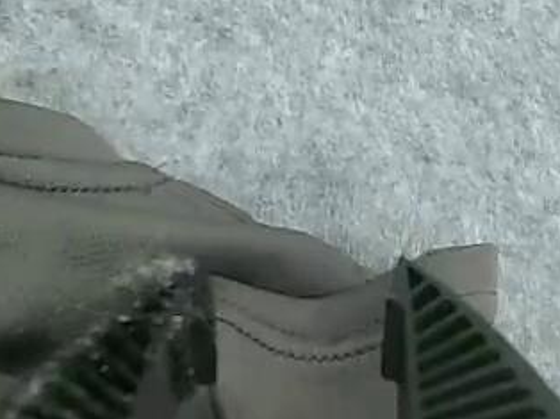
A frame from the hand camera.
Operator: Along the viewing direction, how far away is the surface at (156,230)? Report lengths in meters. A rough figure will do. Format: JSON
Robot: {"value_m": 0.16}
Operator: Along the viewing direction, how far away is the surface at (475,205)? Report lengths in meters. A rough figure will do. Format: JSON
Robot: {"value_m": 0.23}
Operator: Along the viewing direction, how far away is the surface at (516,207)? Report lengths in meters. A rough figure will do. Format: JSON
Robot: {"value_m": 0.23}
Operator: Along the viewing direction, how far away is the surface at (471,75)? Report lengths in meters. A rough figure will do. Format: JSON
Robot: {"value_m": 0.24}
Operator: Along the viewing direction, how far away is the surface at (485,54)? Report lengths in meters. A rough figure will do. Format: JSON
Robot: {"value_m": 0.25}
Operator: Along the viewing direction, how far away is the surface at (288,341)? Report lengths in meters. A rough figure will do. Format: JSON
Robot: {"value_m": 0.16}
